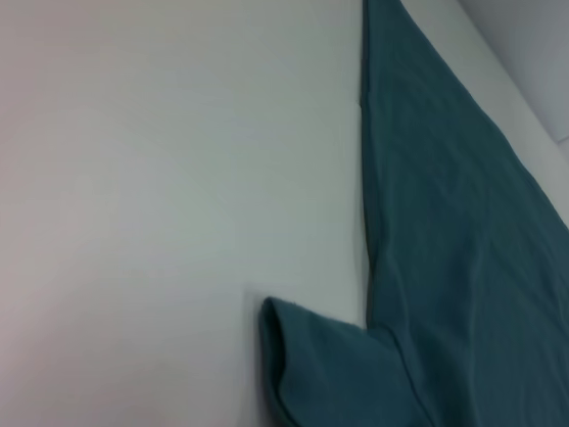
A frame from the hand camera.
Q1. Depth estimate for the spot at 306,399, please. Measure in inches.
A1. Its depth is about 9.0 inches.

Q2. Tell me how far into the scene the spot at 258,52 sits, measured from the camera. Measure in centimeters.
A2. Roughly 33.1 centimeters from the viewpoint.

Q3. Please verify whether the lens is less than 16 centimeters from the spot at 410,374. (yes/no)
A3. No

